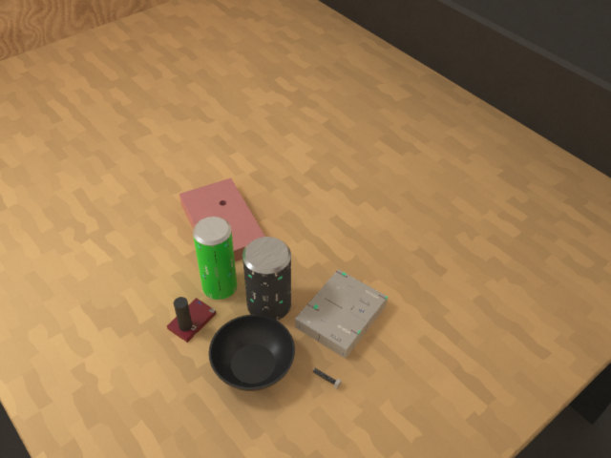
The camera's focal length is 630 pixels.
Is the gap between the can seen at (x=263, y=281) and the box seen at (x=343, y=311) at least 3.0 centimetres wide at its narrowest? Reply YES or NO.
NO
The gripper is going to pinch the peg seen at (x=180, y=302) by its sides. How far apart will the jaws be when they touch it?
1.9 centimetres
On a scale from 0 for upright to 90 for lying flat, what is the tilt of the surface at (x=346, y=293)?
90 deg
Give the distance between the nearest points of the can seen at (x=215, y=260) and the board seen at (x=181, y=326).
1.3 centimetres
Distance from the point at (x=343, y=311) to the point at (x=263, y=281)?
13.6 centimetres
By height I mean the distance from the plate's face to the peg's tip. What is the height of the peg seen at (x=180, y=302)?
5.8 centimetres
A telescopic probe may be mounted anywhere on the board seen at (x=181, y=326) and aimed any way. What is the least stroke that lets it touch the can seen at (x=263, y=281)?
4.6 centimetres
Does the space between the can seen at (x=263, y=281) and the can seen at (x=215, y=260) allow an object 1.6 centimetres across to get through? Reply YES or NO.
YES
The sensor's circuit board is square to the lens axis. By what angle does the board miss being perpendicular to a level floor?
48 deg
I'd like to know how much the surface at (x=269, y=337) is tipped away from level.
48 deg
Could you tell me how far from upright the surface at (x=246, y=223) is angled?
90 deg
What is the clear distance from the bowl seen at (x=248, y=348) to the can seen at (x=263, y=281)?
1.2 centimetres
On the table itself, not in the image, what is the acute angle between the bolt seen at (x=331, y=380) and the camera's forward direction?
58 deg
